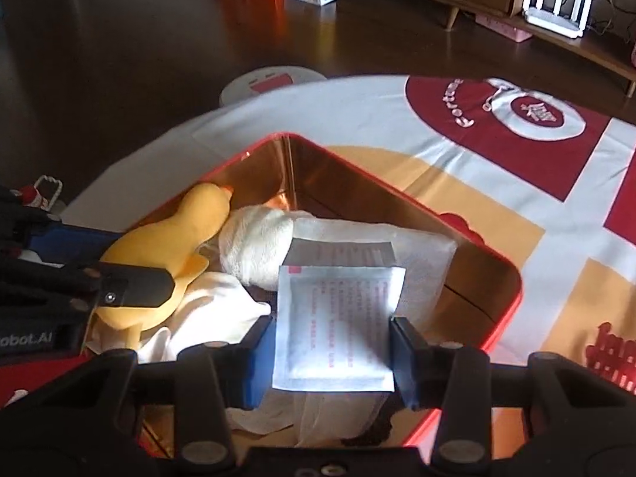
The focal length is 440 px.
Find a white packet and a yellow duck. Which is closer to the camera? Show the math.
White packet: pixel (332, 313), depth ≈ 14.4 cm
Yellow duck: pixel (166, 244), depth ≈ 19.6 cm
Compare the depths: 14.4 < 19.6
Answer: white packet
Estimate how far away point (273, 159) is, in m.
0.297
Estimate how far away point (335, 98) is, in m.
0.431
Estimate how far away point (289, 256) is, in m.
0.158
